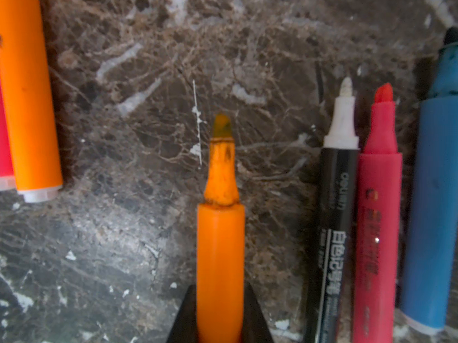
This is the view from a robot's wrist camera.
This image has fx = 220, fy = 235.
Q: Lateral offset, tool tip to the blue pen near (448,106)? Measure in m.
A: 0.090 meters right
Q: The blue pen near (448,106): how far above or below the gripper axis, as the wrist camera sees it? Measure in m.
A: 0.072 meters up
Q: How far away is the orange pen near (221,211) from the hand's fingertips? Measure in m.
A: About 0.048 meters
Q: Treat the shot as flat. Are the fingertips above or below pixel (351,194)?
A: Below
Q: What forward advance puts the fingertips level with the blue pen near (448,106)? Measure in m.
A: About 0.026 meters
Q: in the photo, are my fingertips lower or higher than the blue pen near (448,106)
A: Lower
